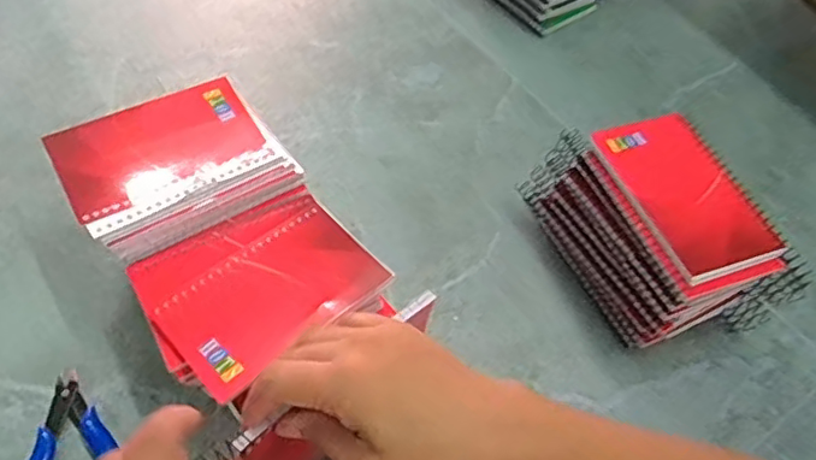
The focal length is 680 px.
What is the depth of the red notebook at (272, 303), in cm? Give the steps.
Edge pixels: (185, 362), (355, 239)
Actual size ≈ 13.1 cm
Size in the image = √((355 − 185)² + (362 − 239)²) = 210 px
Distance from the camera = focal length × actual size ÷ size in the image = 680 × 13.1 ÷ 210 = 42.4 cm
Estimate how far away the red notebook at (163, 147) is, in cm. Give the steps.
Edge pixels: (68, 198), (253, 115)
Actual size ≈ 13.7 cm
Size in the image = √((253 − 68)² + (198 − 115)²) = 203 px
Distance from the camera = focal length × actual size ÷ size in the image = 680 × 13.7 ÷ 203 = 45.9 cm
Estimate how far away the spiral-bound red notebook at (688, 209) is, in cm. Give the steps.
Edge pixels: (631, 123), (741, 269)
Actual size ≈ 12.7 cm
Size in the image = √((741 − 631)² + (269 − 123)²) = 183 px
Distance from the camera = focal length × actual size ÷ size in the image = 680 × 12.7 ÷ 183 = 47.2 cm
